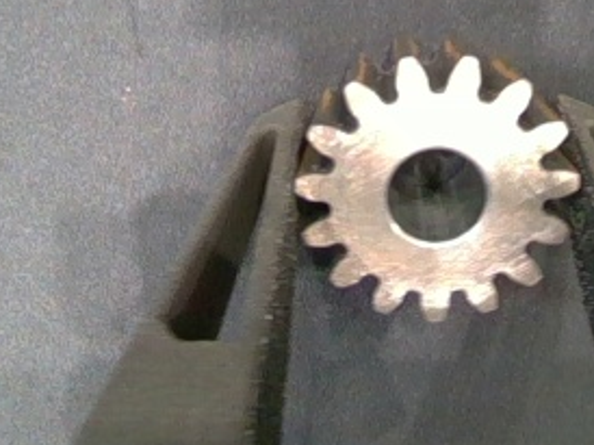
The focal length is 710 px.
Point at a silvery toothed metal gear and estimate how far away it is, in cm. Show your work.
Pixel: (445, 124)
Edges: (413, 292), (467, 55)
Apparent size = √((467 - 413)² + (292 - 55)²) = 243 px
Real size ≈ 3.7 cm
Distance = focal length · real size / apparent size = 710 · 3.7 / 243 = 10.8 cm
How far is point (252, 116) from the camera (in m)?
0.13
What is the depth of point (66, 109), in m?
0.13
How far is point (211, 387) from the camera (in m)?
0.07
